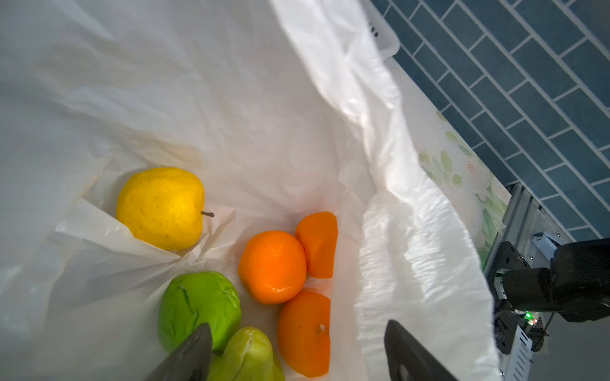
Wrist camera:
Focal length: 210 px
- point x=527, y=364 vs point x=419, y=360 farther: Point x=527, y=364
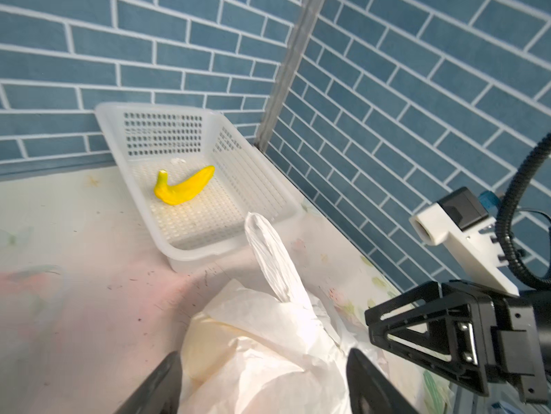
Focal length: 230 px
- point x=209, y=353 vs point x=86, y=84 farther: Point x=86, y=84
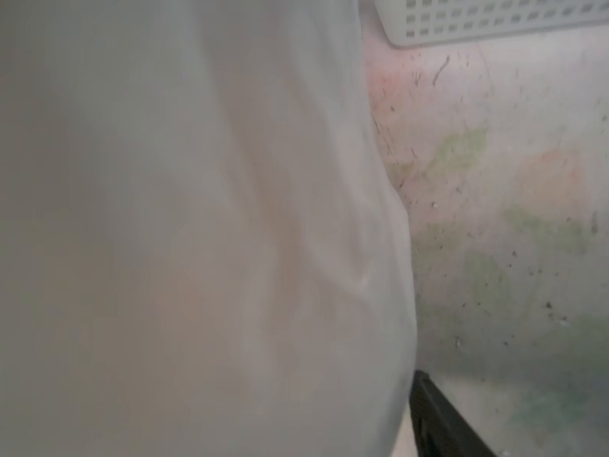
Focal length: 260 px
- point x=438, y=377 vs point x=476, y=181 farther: Point x=476, y=181
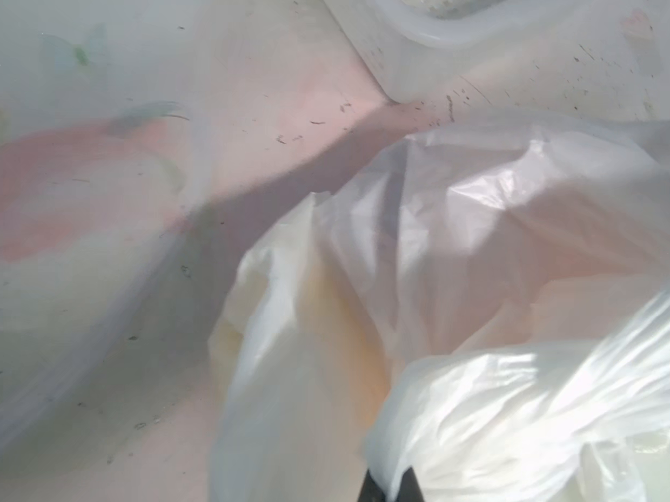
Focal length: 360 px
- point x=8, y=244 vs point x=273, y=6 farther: Point x=273, y=6
